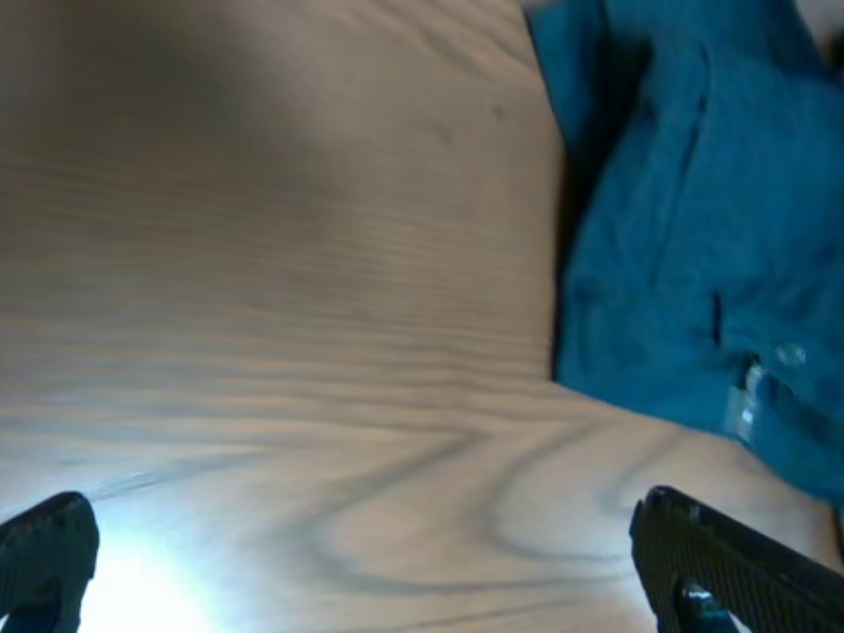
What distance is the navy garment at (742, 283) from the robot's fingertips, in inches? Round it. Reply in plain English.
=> Measured from the fingertips, the navy garment is 15 inches away.
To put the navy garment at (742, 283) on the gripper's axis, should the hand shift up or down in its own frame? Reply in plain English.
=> For pointing at the navy garment at (742, 283), the required vertical shift in the gripper's own frame is down.
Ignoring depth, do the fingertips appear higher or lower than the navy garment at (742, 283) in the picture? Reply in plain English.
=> The fingertips are lower in the picture.
